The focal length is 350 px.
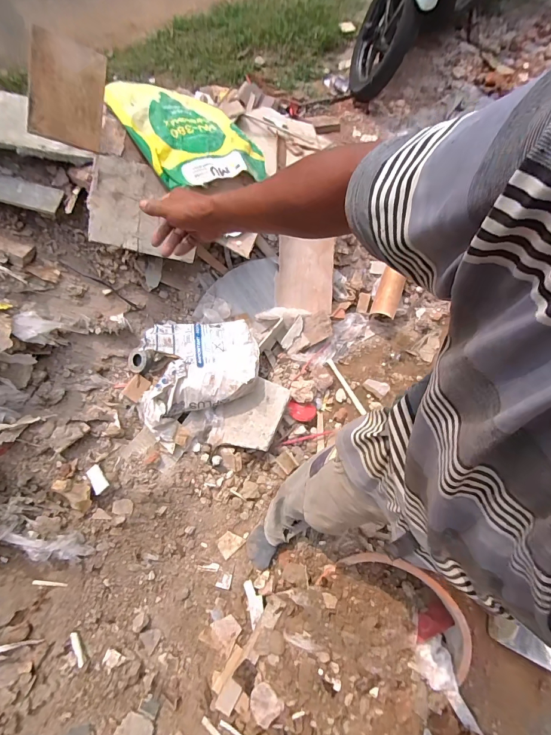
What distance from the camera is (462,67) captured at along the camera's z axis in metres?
1.698

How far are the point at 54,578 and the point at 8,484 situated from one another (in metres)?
0.287

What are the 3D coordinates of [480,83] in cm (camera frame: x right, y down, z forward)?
(97.1, -134.8, 167.8)

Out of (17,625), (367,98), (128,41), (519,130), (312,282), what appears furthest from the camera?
(128,41)

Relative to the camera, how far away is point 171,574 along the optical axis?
109.4 cm

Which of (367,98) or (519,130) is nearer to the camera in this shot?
(519,130)

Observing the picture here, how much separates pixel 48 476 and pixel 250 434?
57.9 cm

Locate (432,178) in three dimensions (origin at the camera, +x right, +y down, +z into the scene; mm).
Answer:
(100, -120, 226)

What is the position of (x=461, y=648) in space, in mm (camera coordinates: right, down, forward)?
(497, 751, 947)

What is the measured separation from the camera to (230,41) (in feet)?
5.822

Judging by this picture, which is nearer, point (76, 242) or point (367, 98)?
point (76, 242)

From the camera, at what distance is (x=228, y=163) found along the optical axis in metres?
1.058

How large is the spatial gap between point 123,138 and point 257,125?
613 mm

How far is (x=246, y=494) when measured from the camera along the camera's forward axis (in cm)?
117.2

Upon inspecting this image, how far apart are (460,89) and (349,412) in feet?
5.354

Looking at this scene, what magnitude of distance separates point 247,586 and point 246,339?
2.497 ft

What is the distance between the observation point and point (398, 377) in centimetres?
131.1

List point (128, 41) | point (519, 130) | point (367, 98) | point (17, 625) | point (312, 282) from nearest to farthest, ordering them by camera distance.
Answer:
point (519, 130) → point (17, 625) → point (312, 282) → point (367, 98) → point (128, 41)

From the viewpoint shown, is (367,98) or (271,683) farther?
(367,98)

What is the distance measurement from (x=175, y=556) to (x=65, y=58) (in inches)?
49.94

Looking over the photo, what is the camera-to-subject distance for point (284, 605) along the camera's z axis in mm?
1035

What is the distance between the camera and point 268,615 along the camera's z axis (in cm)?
103.1

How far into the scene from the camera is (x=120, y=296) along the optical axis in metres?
1.133
